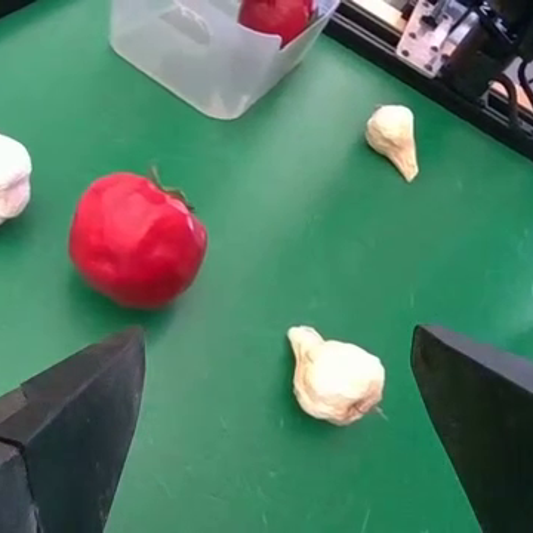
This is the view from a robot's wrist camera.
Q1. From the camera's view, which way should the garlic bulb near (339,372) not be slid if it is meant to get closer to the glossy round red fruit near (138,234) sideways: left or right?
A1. Right

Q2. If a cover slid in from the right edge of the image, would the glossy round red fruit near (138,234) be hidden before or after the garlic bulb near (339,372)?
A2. After

